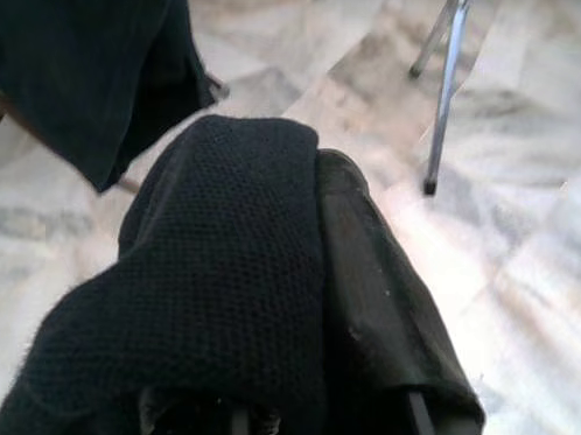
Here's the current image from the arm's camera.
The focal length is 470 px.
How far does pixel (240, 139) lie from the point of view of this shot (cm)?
7.2 centimetres

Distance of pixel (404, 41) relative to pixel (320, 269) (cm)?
135.8 centimetres

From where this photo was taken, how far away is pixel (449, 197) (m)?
0.995 metres

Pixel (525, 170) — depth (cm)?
102.9 centimetres

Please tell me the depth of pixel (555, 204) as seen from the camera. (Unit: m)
0.979 metres

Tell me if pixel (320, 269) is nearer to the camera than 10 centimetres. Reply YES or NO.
YES

